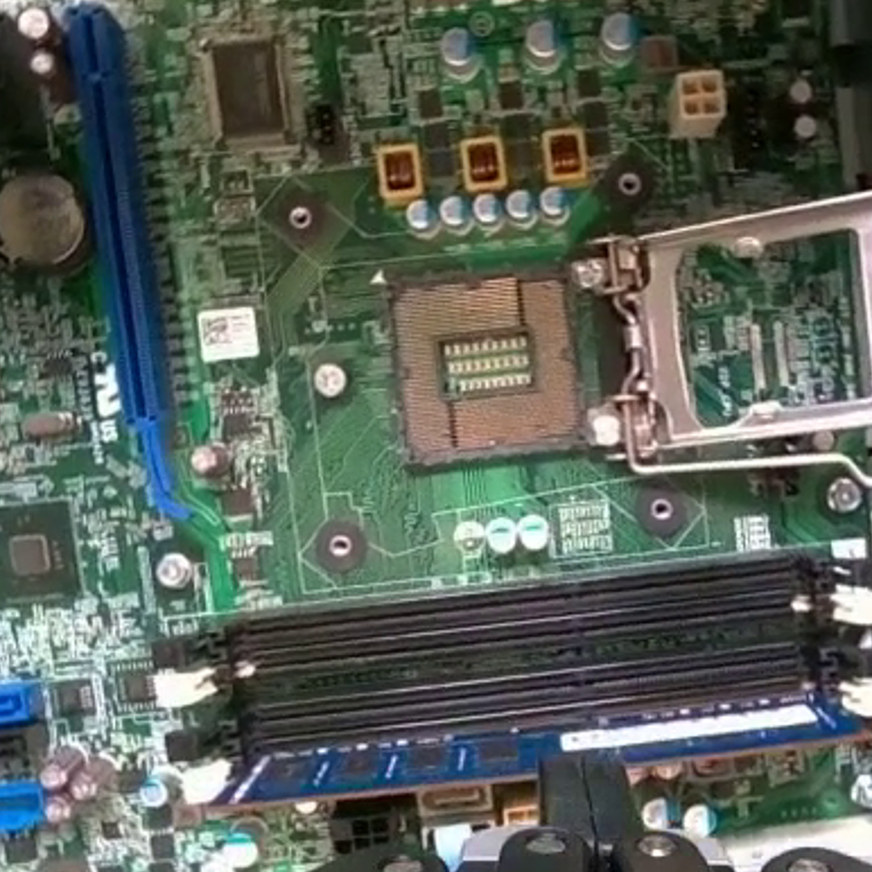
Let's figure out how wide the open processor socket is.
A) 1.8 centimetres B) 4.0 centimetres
B
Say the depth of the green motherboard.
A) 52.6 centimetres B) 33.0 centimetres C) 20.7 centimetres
C
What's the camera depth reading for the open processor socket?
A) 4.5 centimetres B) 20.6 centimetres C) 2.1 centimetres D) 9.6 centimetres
B
